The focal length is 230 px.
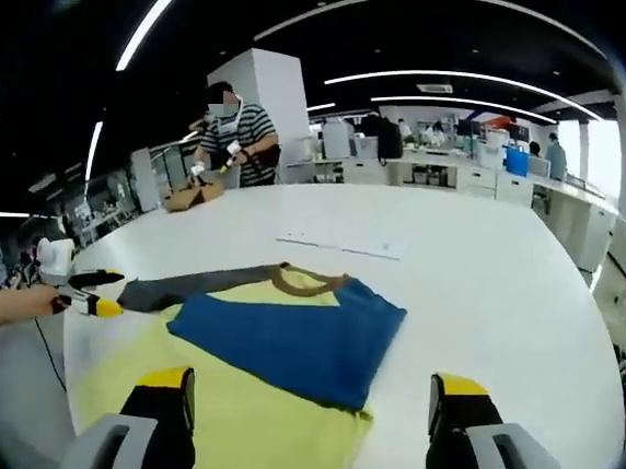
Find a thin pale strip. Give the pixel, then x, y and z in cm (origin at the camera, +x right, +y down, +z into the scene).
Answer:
(340, 245), at (5.8, 2.3, 48.0)

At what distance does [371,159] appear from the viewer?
87.76 inches

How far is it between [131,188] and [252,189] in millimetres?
4960

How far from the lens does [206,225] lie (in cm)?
76.5

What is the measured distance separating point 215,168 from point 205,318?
1455 mm

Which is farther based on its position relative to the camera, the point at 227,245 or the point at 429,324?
the point at 227,245

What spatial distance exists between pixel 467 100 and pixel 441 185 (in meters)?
2.660

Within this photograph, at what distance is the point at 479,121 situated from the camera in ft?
12.409

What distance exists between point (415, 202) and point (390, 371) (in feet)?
2.028

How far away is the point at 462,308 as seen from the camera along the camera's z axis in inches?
10.05

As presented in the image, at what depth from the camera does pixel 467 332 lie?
21.5 cm

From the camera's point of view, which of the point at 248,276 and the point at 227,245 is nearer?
the point at 248,276

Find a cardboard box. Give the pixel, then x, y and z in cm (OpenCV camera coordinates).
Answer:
(192,195), at (-67.8, -24.1, 117.7)

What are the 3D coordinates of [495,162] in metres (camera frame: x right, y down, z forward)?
(1.629, -0.719, 1.547)

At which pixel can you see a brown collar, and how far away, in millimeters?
(304, 280), 369 millimeters

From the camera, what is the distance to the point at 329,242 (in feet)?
1.654

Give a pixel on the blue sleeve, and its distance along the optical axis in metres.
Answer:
(288, 338), 0.251 metres

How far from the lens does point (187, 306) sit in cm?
31.7

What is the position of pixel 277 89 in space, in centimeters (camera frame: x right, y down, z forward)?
(-50.2, -218.0, 292.2)

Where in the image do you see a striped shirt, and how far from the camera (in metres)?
[235, 133], 1.369 metres

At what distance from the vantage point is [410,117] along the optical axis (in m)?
4.921

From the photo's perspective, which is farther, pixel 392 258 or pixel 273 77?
pixel 273 77
